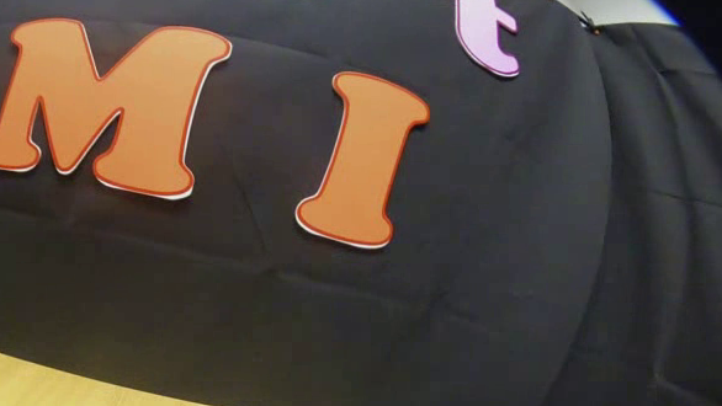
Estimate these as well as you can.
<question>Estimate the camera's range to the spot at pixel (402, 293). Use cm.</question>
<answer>65.8 cm</answer>
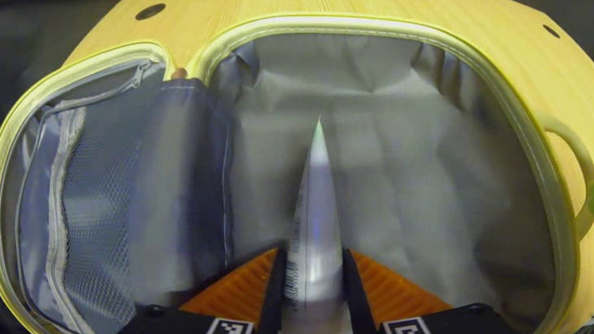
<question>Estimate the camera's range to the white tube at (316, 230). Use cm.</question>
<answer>13.0 cm</answer>
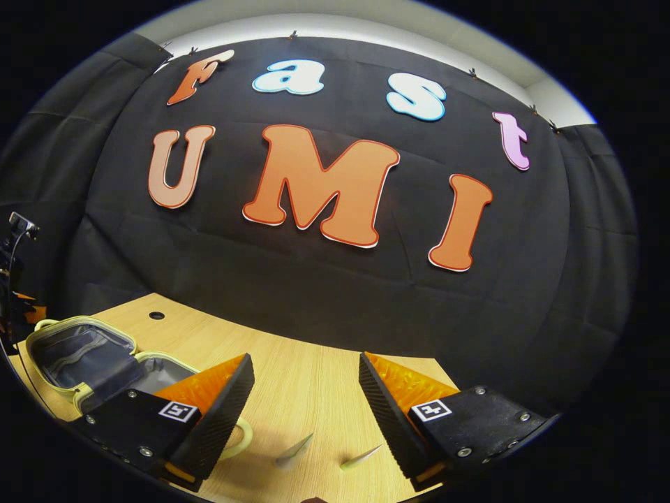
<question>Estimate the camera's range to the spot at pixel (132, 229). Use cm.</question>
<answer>56.9 cm</answer>
